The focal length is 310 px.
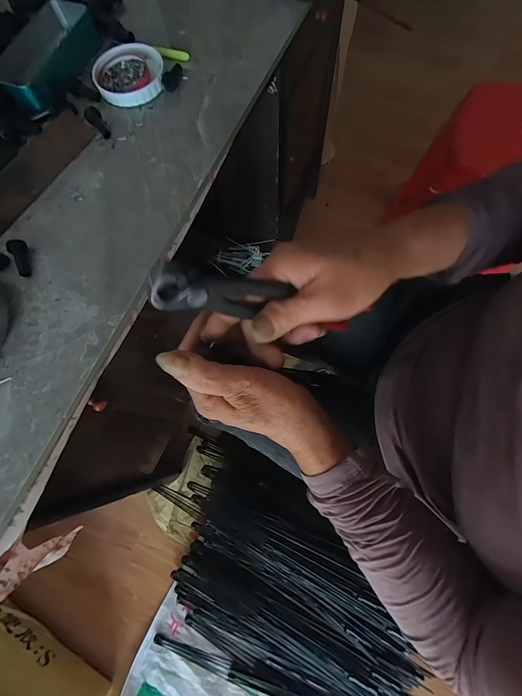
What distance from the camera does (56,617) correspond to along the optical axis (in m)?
0.920

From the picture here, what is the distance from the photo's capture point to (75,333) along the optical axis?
31.2cm

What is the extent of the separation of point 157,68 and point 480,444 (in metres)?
0.565

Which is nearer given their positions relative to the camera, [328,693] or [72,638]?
[328,693]

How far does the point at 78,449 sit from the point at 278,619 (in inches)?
29.04

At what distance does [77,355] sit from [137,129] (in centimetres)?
29.2

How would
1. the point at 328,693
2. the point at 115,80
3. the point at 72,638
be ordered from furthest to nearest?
the point at 72,638 > the point at 328,693 > the point at 115,80

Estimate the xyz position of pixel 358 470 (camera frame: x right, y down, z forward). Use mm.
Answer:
(73, 92, 232)

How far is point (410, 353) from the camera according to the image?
0.353 m

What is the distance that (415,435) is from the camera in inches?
13.02

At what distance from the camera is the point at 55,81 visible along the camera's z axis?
1.226 ft

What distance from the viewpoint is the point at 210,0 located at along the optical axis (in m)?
0.457

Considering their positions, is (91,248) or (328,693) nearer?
(91,248)

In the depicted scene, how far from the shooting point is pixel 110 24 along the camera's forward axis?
0.432m

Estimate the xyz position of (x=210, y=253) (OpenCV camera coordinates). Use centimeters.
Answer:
(-20.0, -37.2, 123.1)

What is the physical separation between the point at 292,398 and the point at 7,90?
51.9 centimetres

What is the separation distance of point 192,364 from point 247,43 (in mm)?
478

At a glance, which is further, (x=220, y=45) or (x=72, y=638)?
(x=72, y=638)

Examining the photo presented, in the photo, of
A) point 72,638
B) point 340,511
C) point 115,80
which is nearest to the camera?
point 340,511

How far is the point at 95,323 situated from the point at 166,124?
0.891 ft

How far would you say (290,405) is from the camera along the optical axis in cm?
22.2

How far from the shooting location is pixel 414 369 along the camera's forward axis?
34.4cm

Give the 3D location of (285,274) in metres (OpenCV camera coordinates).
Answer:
(0.016, -0.048, 0.205)
